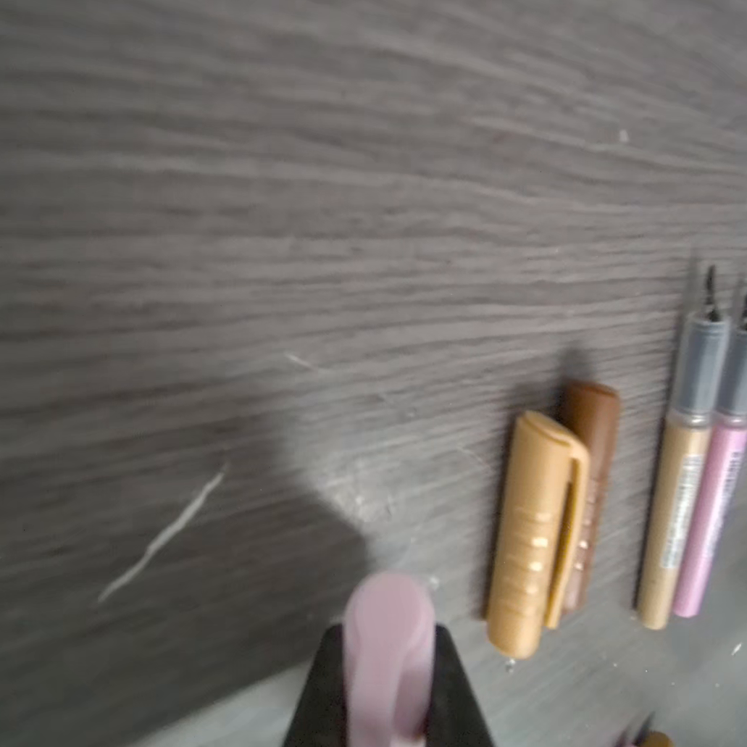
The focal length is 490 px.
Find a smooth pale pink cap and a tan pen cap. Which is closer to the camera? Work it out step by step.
Smooth pale pink cap: pixel (386, 694), depth ≈ 5.9 cm
Tan pen cap: pixel (545, 477), depth ≈ 10.5 cm
Depths: 5.9 < 10.5
Answer: smooth pale pink cap
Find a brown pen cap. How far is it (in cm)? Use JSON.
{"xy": [589, 416], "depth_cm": 11.0}
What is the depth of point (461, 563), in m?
0.116
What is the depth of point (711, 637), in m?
0.246
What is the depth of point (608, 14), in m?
0.091
